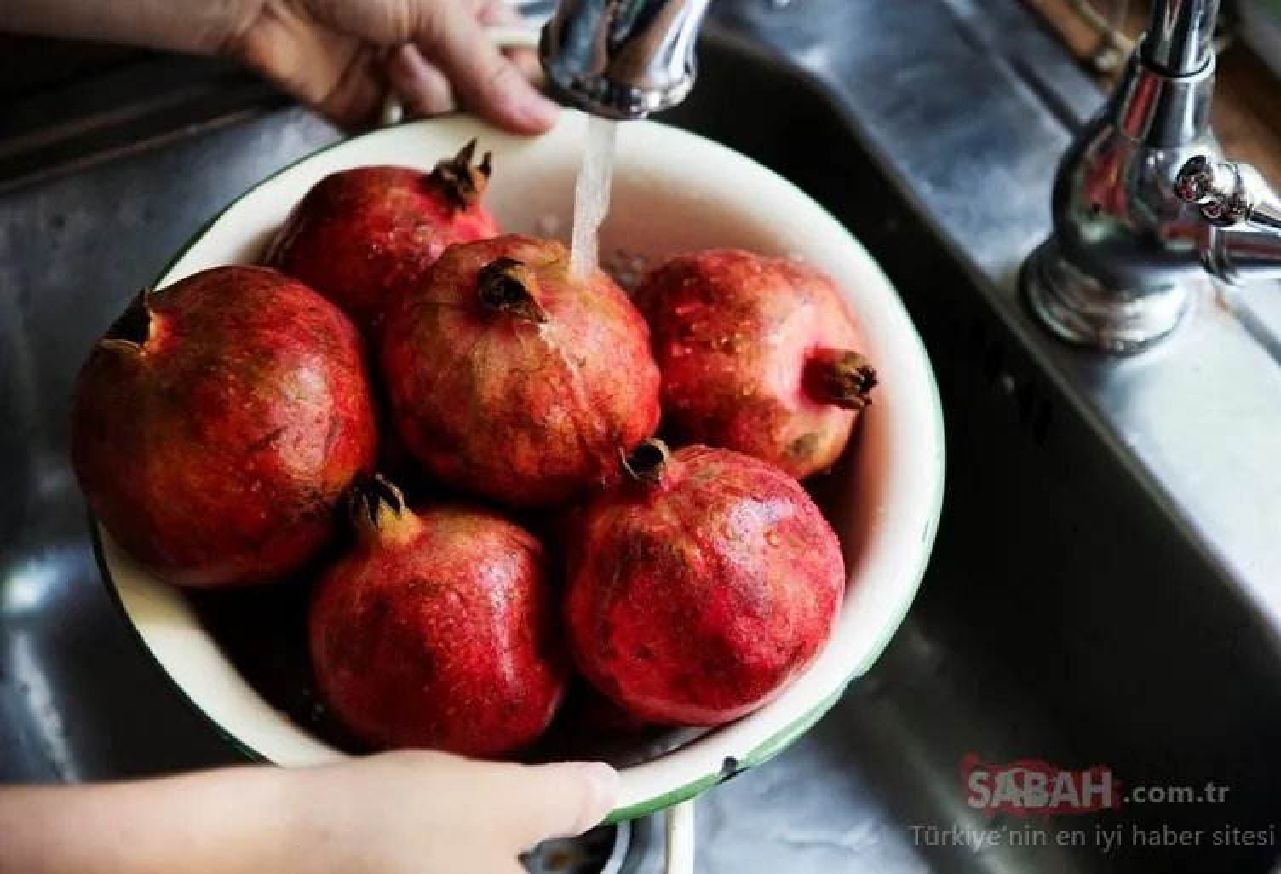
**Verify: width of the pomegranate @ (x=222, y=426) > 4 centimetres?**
Yes.

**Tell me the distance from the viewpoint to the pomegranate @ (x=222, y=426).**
0.560 metres.

